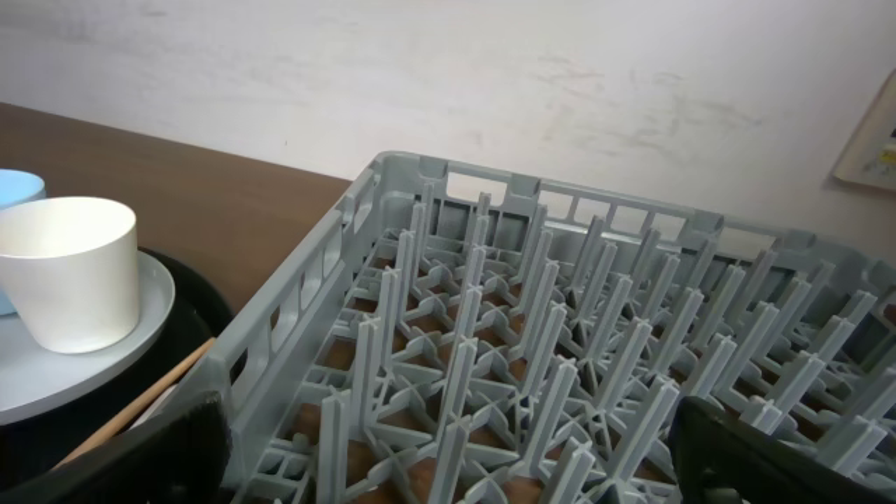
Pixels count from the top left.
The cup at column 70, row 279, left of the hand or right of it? Left
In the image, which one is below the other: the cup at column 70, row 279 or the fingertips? The fingertips
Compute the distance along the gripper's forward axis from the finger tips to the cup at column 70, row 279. Approx. 15.2 cm
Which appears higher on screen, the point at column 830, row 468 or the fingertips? The fingertips
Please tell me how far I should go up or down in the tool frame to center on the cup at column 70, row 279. Down: 4.9 cm
